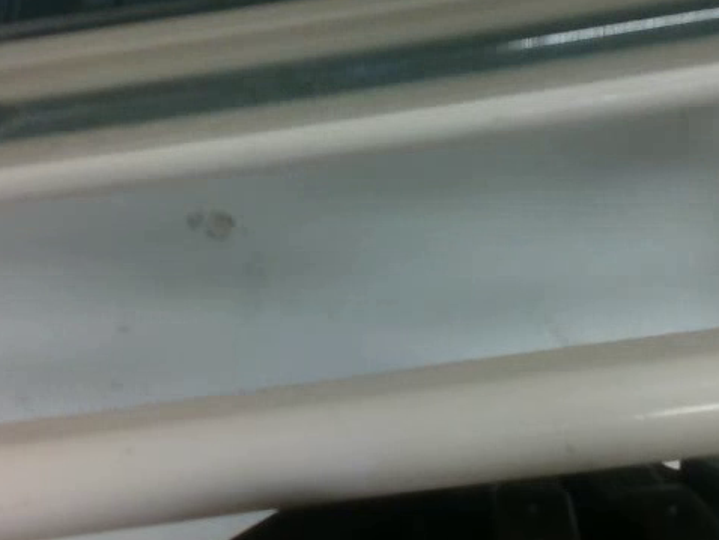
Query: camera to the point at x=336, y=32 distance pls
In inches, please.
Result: ~14.3 in.
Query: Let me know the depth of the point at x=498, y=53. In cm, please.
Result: ~36.0 cm.
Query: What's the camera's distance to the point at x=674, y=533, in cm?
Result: ~10.7 cm.
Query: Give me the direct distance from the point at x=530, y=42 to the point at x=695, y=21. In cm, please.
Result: ~6.5 cm.
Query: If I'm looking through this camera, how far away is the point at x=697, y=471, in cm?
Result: ~13.0 cm.
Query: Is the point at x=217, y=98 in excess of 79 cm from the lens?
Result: No.
